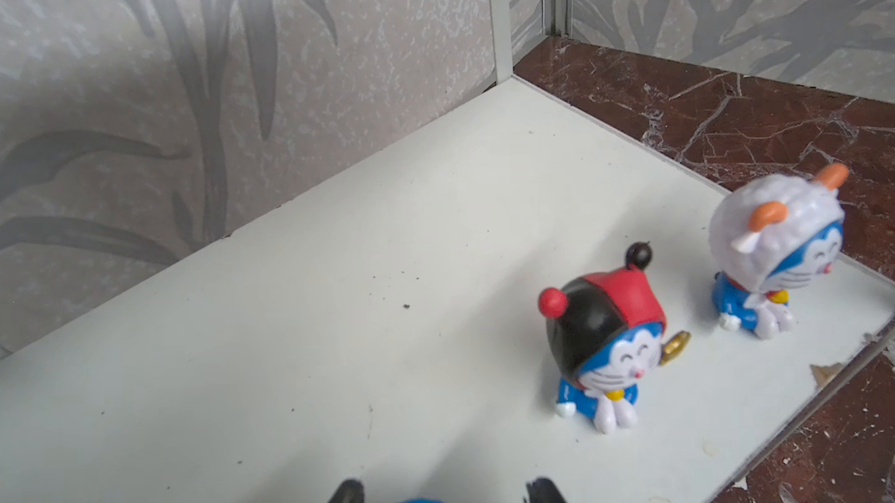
If this image were projected onto a thin screen and watched from in front of the screen, would the white-headed toy at column 769, row 255 appear to the left or right of the red-black-headed toy at column 603, row 340?
Answer:
Right.
If the image is covered over from the bottom upward, is the red-black-headed toy at column 603, row 340 hidden before the white-headed toy at column 769, row 255?
Answer:
Yes.
Reading the objects left to right like words in a sentence, does the red-black-headed toy at column 603, row 340 come after or before the white-headed toy at column 769, row 255?
Answer:
Before.
